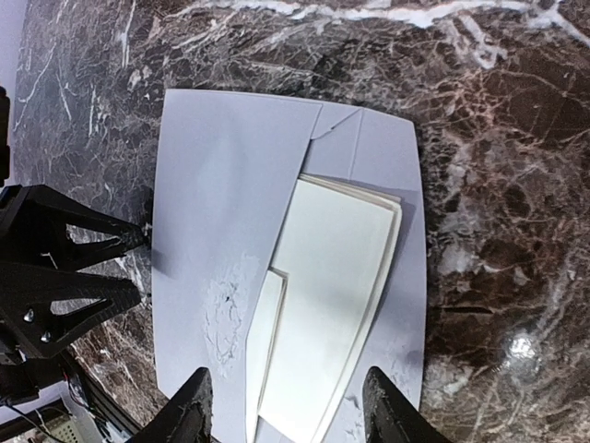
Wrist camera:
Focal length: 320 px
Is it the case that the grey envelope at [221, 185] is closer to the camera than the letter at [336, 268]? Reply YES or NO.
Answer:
NO
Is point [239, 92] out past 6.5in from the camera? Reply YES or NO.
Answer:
NO
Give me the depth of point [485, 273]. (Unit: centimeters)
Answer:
It's roughly 9.0cm from the lens.
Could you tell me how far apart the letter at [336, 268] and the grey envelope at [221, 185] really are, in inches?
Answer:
It's about 2.6in.
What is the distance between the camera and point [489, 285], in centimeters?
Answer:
It's 9.0cm away.
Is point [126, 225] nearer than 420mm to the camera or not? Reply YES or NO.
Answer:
YES
